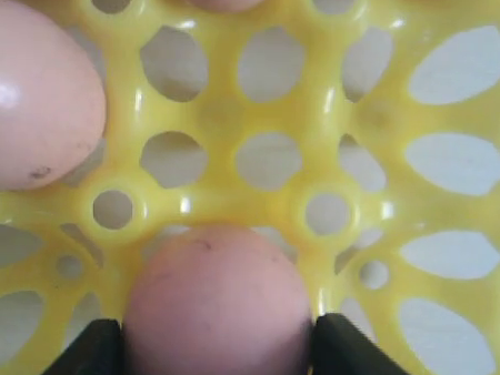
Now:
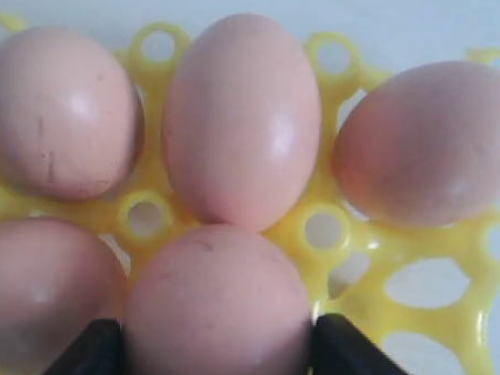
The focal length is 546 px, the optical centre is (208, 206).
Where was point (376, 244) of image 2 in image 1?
[401, 22]
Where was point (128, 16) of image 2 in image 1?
out of view
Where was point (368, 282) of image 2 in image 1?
[388, 82]
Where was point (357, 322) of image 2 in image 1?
[374, 133]
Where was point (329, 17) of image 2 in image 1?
out of view
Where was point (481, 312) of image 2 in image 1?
out of view
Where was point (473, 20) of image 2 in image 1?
out of view
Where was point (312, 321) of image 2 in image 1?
on the gripper
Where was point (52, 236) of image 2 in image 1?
out of view
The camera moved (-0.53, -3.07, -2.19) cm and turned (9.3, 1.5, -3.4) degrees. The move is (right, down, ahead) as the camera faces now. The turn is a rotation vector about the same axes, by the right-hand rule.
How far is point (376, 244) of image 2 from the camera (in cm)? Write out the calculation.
Match in image 1: (401, 22)
Lens distortion: small
With the camera's turn undone = (401, 22) rotated by (-9.3, -1.5, 3.4) degrees = (386, 128)
Disparity in y = 128 − 244 = -116 px
Pixels from centre = 128 − 206 = -78 px
Depth = (focal length × move down − pixels from centre × move ahead) ÷ disparity = (546 × (-3.07) − (-78) × (-2.19)) ÷ (-116) = (-1676.22 − 170.82) ÷ (-116) = -1847.04 ÷ (-116) = 15.9 cm
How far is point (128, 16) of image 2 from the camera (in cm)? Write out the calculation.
Match in image 1: out of view, so can't triangulate
Depth by eye ≈ 20.0 cm
